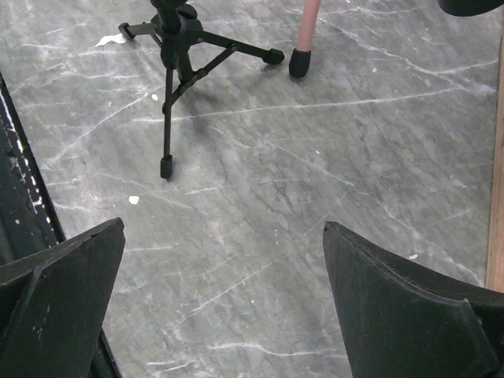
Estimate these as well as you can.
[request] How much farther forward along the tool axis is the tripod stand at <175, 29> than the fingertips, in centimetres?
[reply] 17
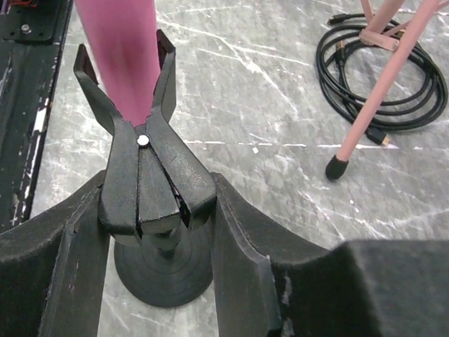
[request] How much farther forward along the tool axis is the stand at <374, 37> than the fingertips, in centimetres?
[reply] 26
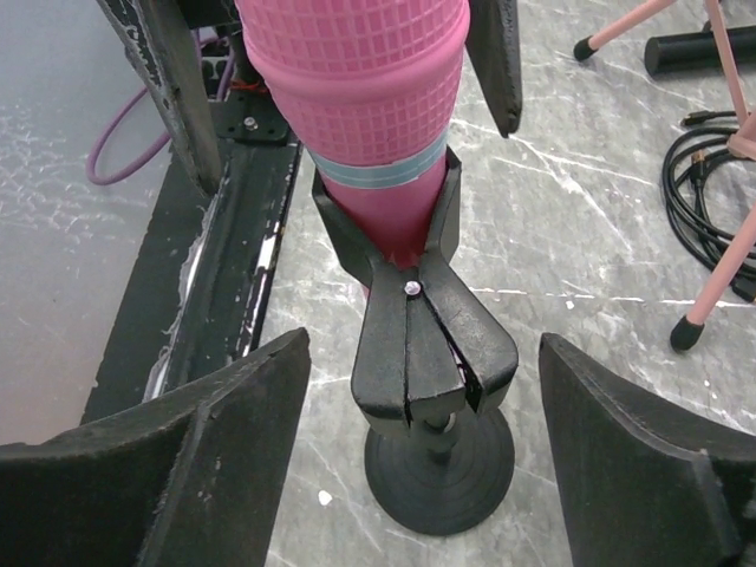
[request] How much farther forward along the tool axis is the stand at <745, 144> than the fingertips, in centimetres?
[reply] 26
